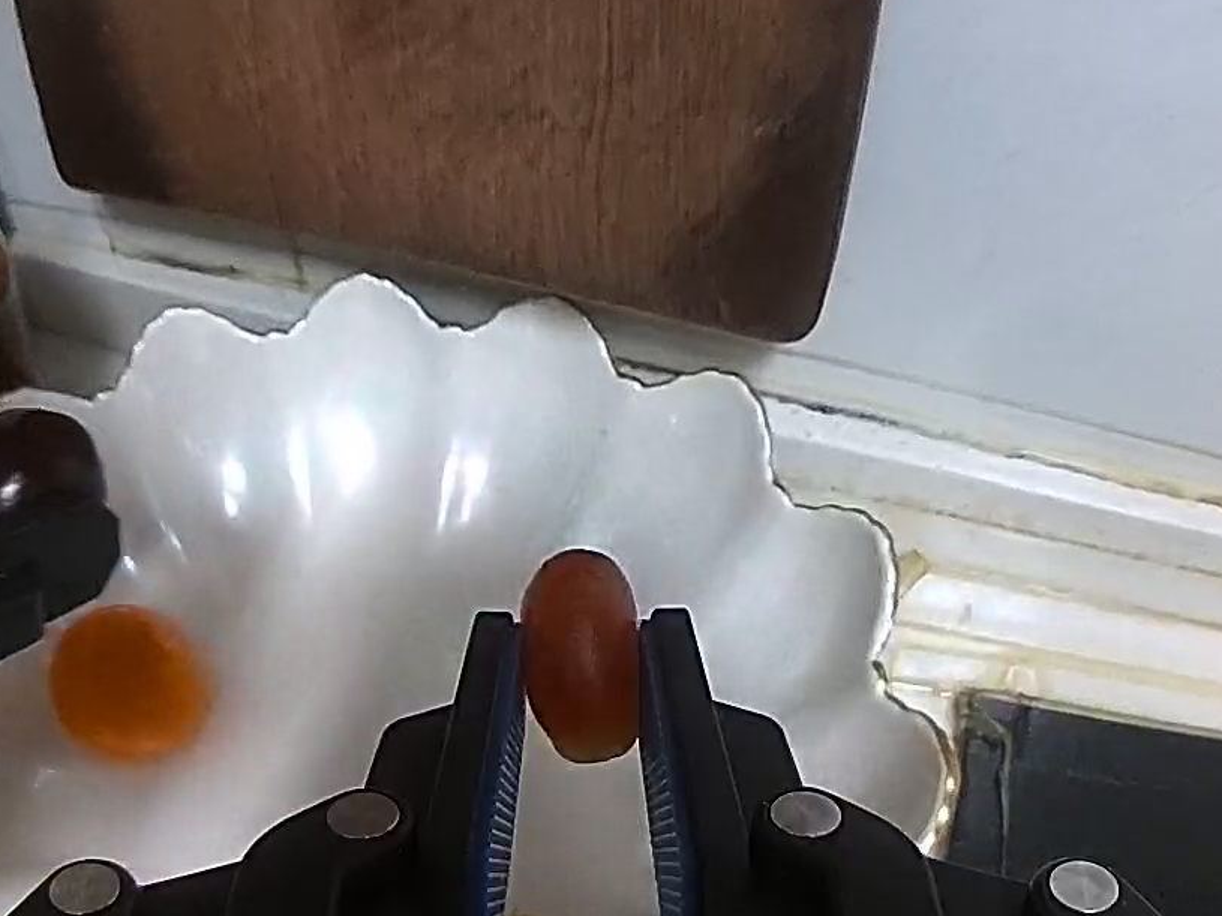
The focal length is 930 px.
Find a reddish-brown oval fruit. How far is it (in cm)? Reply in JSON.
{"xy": [578, 612], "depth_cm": 11.8}
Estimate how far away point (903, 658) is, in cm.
26.6
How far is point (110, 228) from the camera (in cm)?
35.4
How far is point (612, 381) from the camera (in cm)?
27.6
